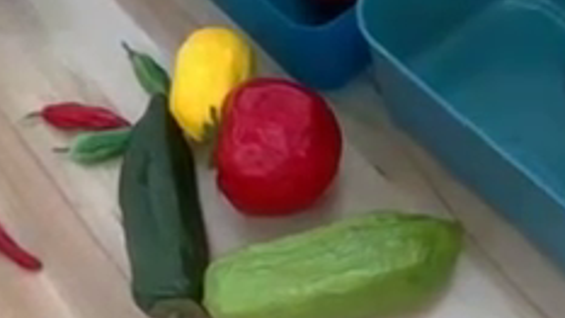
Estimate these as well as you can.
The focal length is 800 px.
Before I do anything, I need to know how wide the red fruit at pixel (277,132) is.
60 mm

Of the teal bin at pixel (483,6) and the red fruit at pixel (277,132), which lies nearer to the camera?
the red fruit

